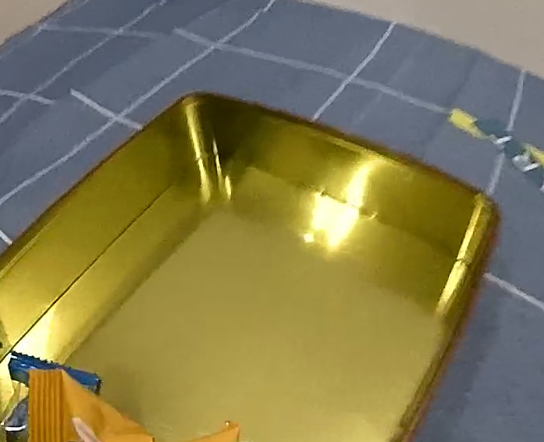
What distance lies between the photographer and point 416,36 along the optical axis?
0.410m

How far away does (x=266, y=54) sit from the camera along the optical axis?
0.393 m

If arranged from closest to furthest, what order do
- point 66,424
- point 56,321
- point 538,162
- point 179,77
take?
point 66,424 → point 56,321 → point 538,162 → point 179,77

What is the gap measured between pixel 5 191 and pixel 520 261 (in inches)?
12.14

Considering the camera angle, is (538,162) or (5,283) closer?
(5,283)

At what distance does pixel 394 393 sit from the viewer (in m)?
0.194

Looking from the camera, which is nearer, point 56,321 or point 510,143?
point 56,321

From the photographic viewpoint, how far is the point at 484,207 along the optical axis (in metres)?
0.202

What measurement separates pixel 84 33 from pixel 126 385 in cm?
41.4

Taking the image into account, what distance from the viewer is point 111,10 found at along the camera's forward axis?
503 millimetres

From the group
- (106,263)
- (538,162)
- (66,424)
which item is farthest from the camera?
(538,162)

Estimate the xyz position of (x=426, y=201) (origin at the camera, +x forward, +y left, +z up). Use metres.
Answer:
(0.227, -0.075, 0.012)

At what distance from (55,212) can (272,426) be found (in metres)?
0.137

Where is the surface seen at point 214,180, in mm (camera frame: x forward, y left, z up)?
(284, 33, 24)

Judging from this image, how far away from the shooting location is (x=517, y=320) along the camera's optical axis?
0.712ft

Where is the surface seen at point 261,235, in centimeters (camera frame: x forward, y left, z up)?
(25.4, 0.5, -0.8)

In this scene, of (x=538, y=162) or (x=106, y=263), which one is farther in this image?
(x=538, y=162)

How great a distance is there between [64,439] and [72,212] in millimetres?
137

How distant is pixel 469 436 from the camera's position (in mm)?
179

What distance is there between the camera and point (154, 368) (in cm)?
20.3

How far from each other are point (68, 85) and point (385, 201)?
0.294 meters

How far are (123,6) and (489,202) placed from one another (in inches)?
18.37

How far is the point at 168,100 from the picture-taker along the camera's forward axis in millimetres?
351
